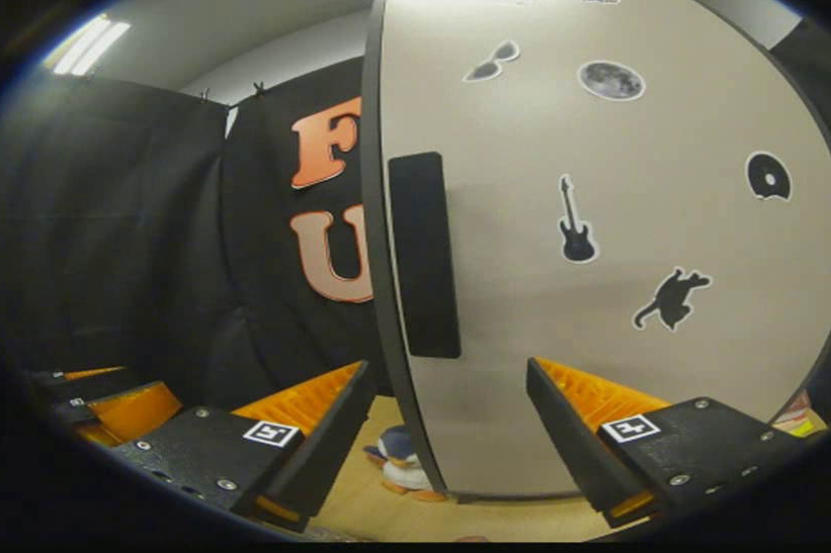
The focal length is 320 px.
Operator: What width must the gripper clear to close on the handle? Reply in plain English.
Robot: A grasp on the handle requires a jaw opening of about 3.3 centimetres.
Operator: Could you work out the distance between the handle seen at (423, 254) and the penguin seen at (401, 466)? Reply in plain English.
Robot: The distance from the handle to the penguin is 42.0 centimetres.
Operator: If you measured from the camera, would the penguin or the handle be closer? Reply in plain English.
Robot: In the depth comparison of the penguin and the handle, the closer one is the handle.
